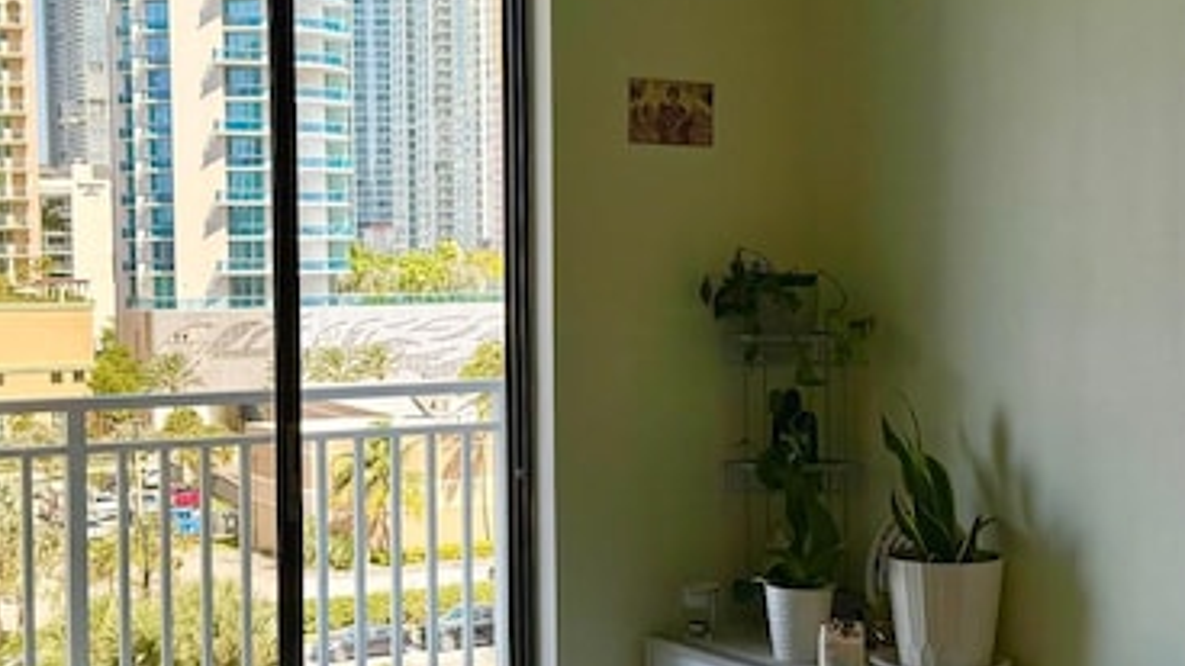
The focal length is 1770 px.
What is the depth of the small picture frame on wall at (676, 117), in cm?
371.3
